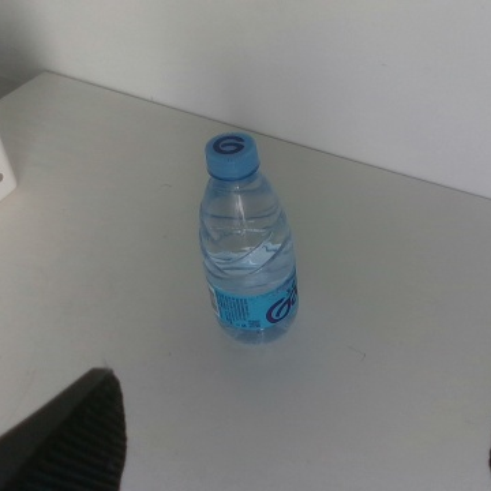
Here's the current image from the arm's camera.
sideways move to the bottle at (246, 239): Left: 0.028 metres
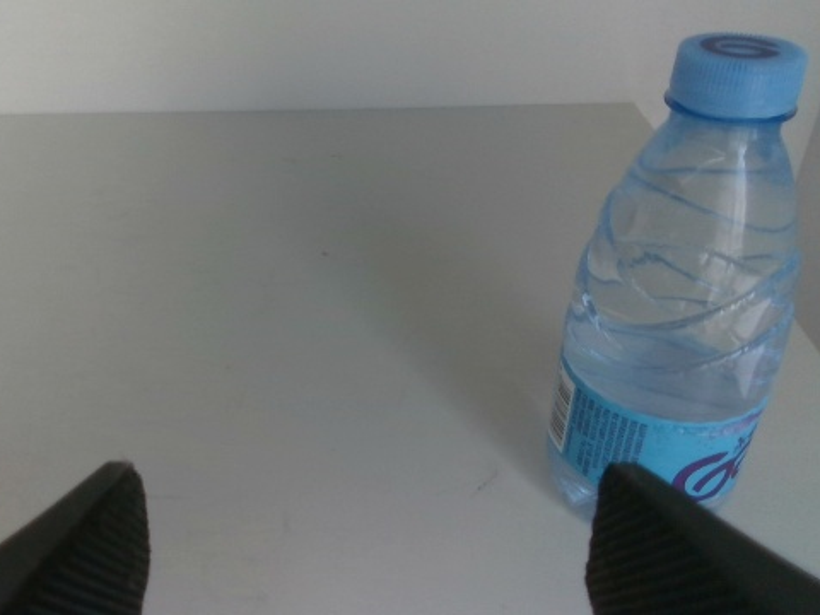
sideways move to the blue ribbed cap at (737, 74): Right: 0.093 metres
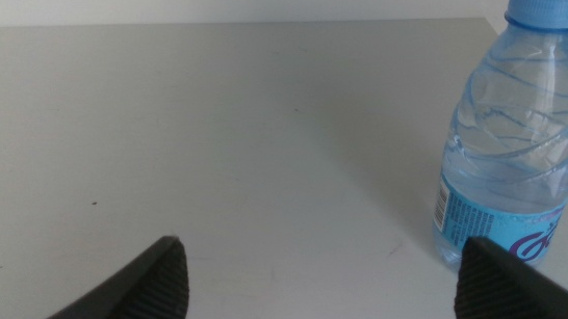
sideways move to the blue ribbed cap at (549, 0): Right: 0.094 metres
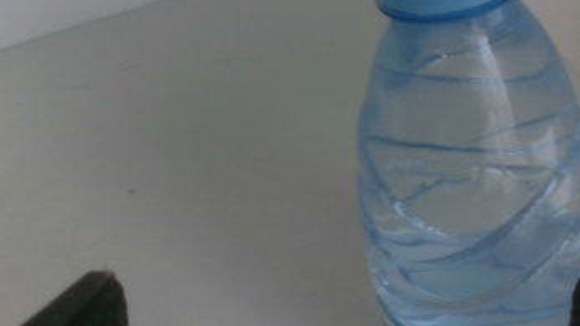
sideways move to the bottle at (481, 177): Right: 0.032 metres
